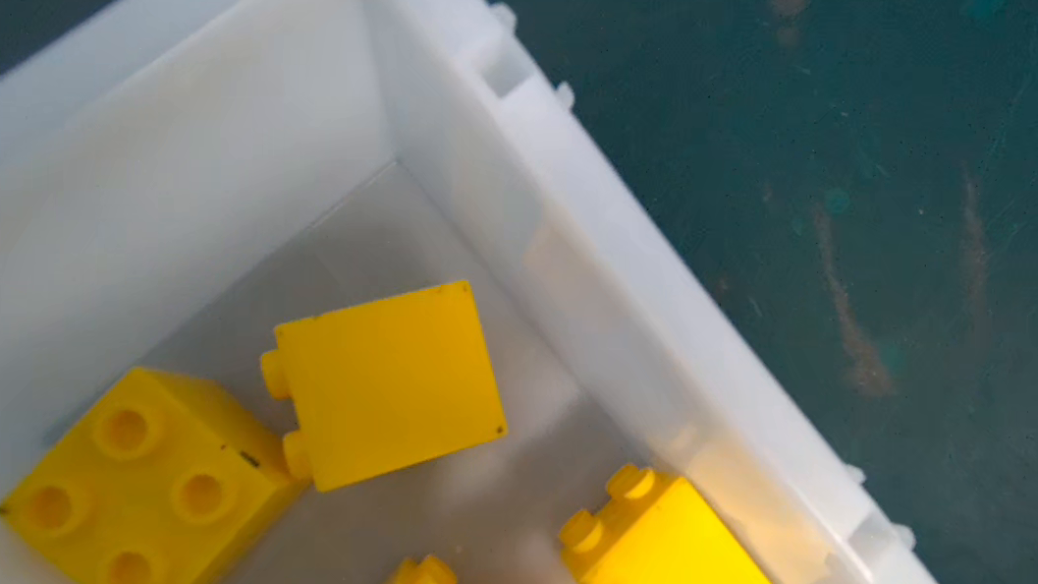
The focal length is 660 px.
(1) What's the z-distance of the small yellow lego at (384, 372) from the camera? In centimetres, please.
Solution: around 13cm
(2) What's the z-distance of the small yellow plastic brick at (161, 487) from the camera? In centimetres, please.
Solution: around 12cm
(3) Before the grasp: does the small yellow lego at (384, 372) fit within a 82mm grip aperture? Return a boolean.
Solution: true
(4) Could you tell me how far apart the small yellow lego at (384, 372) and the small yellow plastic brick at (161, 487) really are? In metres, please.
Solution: around 0.04m
